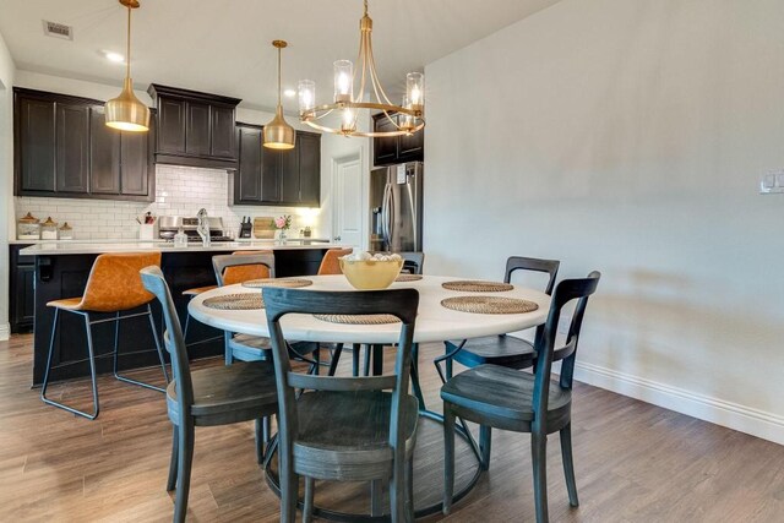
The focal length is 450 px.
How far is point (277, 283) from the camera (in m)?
2.112
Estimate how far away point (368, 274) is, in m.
1.729
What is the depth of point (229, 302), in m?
1.647
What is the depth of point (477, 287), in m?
2.154
